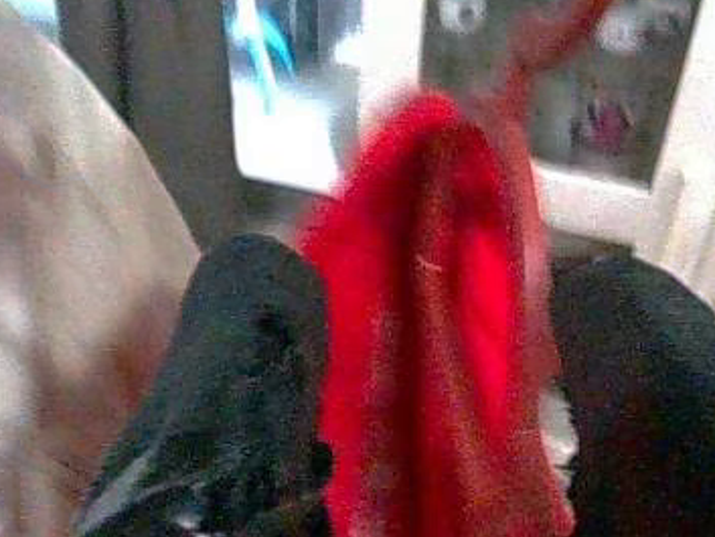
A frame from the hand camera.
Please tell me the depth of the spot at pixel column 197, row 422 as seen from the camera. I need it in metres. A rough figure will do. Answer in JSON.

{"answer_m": 0.07}

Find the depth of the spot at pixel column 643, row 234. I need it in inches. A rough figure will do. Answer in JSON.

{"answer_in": 31}

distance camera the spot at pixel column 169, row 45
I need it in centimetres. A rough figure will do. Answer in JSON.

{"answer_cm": 115}

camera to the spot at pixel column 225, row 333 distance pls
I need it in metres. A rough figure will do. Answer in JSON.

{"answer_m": 0.08}

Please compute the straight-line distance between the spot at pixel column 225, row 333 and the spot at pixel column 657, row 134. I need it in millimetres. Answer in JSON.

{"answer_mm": 729}

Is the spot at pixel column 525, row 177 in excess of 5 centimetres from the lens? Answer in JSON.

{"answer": true}

